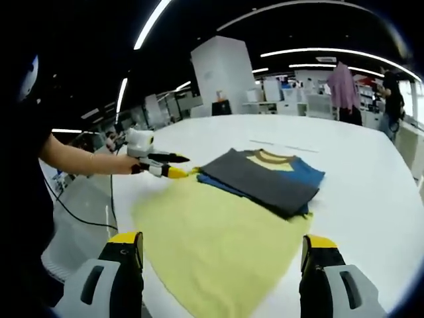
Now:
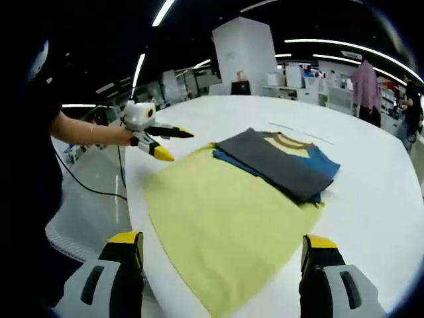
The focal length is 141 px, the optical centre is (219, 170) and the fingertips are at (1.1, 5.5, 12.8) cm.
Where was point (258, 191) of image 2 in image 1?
[244, 211]
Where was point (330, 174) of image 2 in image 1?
[315, 183]
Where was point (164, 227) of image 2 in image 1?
[157, 254]
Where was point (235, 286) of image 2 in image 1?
[232, 305]
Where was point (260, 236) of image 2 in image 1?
[251, 254]
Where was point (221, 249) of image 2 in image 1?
[215, 271]
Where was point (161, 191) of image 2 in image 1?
[151, 219]
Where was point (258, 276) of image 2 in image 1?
[255, 292]
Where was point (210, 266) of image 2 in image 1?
[206, 288]
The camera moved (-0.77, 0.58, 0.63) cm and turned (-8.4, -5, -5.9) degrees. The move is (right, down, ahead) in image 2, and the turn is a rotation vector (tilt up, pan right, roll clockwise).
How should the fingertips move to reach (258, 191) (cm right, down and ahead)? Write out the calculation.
Same point in image 1: (244, 211)
Lens distortion: small
With the camera's turn undone = (244, 211) rotated by (8.4, 5, 5.9) degrees = (253, 193)
Shift in x = 253 − 258 = -5 px, too small to triangulate
Depth by eye ≈ 25.0 cm
Right of the camera = (x − centre x) × depth ÷ focal length = (258 − 219) × 25.0 ÷ 141 = 6.9 cm
Down from the camera = (y − centre y) × depth ÷ focal length = (191 − 170) × 25.0 ÷ 141 = 3.7 cm
From the fingertips = (right, down, depth) − fingertips = (6.9, 3.7, 25.0) − (1.1, 5.5, 12.8) = (5.8, -1.8, 12.2) cm
Between the fingers? no
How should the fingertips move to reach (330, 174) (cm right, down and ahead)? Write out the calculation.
Same point in image 1: (315, 183)
Lens distortion: too large to triangulate
Depth by eye ≈ 23.2 cm
Right of the camera ≈ 23.7 cm
Down from the camera ≈ 0.8 cm
From the fingertips = (right, down, depth) − fingertips = (23.7, 0.8, 23.2) − (1.1, 5.5, 12.8) = (22.6, -4.7, 10.4) cm
Between the fingers? no
